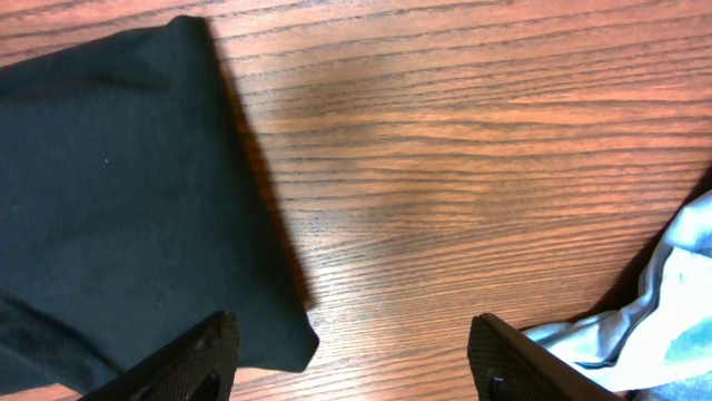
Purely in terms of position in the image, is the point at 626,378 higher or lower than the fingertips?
lower
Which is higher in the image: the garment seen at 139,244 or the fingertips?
the garment seen at 139,244
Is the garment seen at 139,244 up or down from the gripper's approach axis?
down
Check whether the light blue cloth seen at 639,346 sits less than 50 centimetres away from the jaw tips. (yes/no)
yes
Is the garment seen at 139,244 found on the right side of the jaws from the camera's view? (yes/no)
no
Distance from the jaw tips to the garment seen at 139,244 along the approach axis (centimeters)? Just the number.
8.6
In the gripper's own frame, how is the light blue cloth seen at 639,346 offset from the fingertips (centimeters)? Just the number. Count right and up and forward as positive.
[17.0, -9.8, 8.7]
